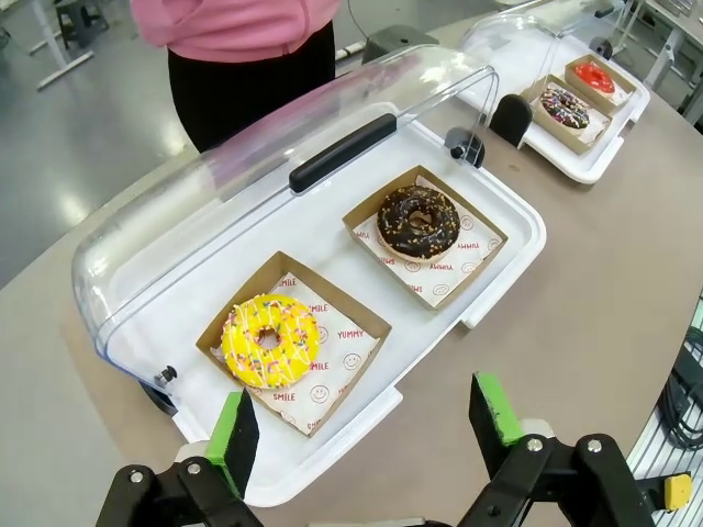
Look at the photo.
Which edge should a side-to-side scan start from, right or left, if the chocolate donut at 419,219 is meant to come ahead of the yellow donut at 259,367? -> Right.
Turn the photo upside down with a half-turn. Is the chocolate donut at 419,219 then to the left or right of the yellow donut at 259,367? -> Left.
If this photo were flipped upside down, would the chocolate donut at 419,219 appear above the yellow donut at 259,367? -> No.
